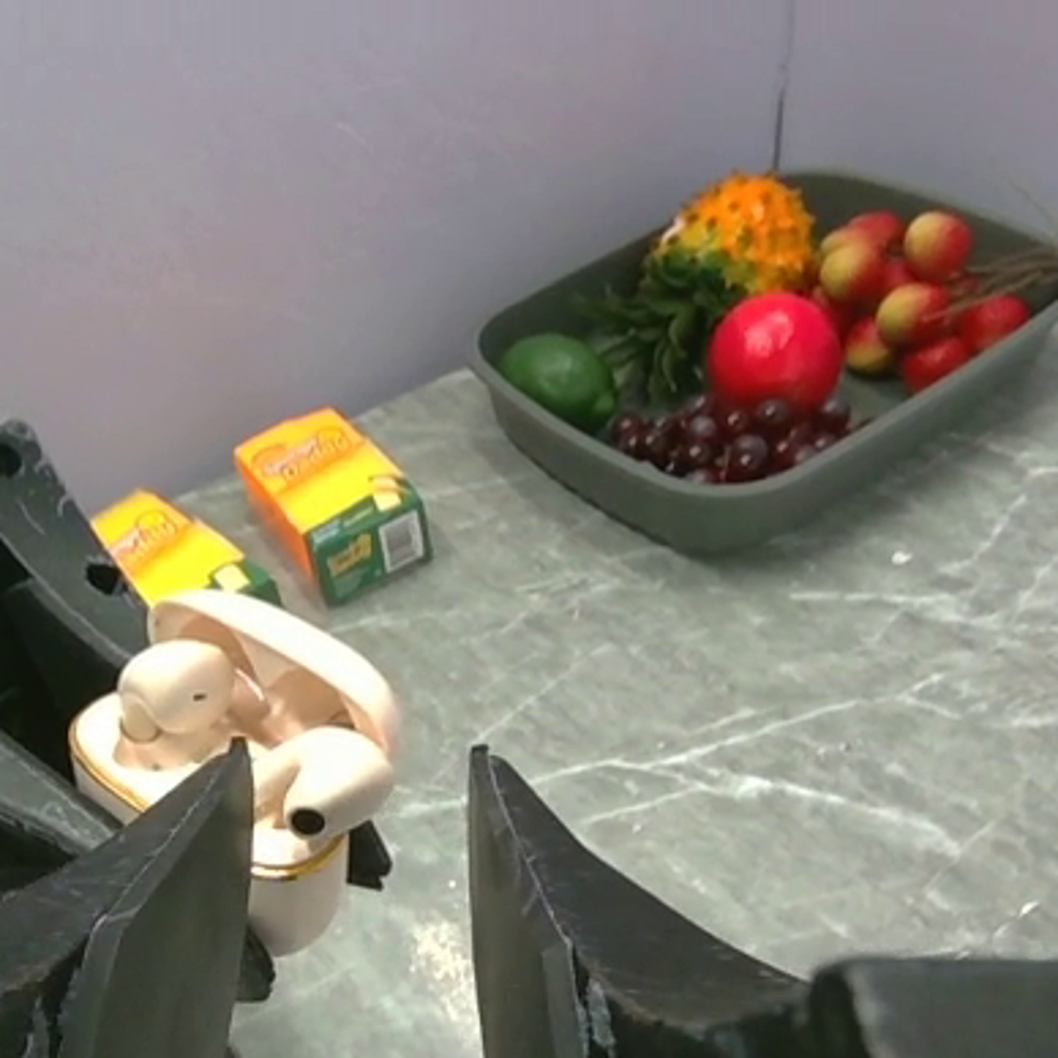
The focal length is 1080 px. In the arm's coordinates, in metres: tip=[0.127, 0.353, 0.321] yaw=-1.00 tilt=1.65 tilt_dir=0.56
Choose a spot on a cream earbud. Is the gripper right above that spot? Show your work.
Cream earbud: at (328, 778)
Spot straight below the gripper: (371, 833)
Offset right in the image ≈ -0.006 m
Offset up in the image ≈ 0.006 m
Image right, in the arm's axes = (cos(yaw), sin(yaw)) = (cos(-1.00), sin(-1.00)) = (0.540, -0.841)
Image up, in the arm's axes = (-sin(yaw), cos(yaw)) = (0.841, 0.540)
Move = offset right * image right + offset up * image up = -0.006 * (0.540, -0.841) + 0.006 * (0.841, 0.540) = (0.002, 0.008) m
New position = tip + move = (0.127, 0.353) + (0.002, 0.008) = (0.129, 0.361) m
Distance to move = sqrt(0.002^2 + 0.008^2) = 0.008 m
Lined up (within 0.02 m)? 0.008 < 0.02, so yes
